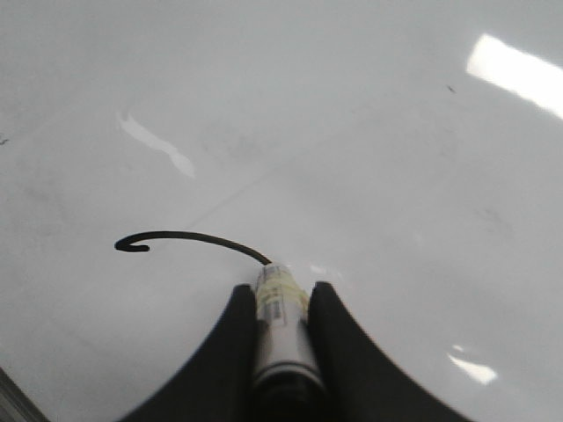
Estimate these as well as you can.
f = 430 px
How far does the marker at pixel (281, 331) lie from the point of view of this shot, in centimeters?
That's 9.3 cm.

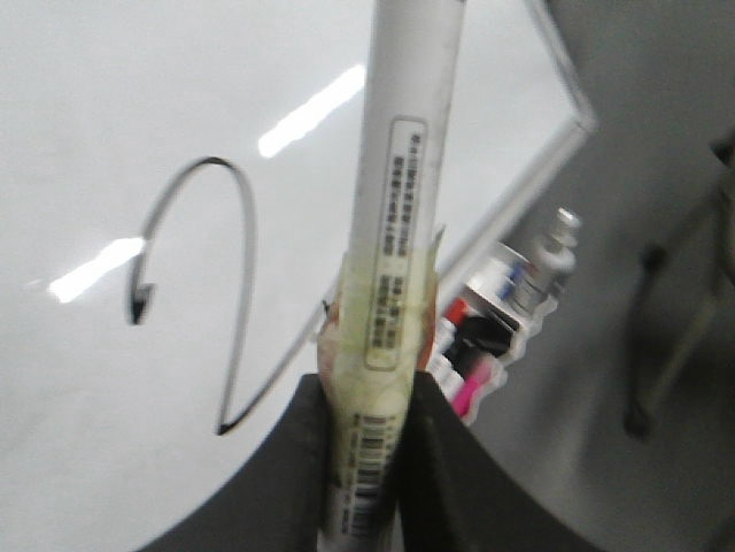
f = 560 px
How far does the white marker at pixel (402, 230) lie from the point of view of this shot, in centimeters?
That's 8.7 cm.

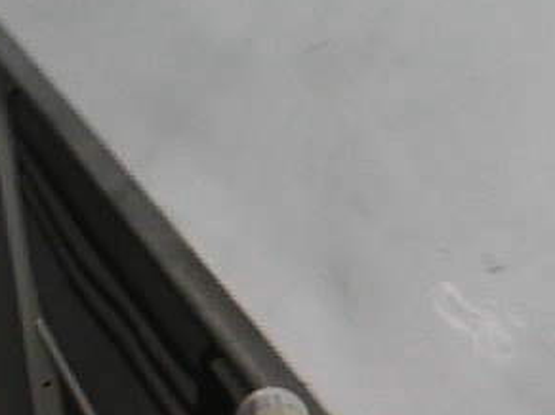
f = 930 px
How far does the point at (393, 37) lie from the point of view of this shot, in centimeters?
That's 45.3 cm.

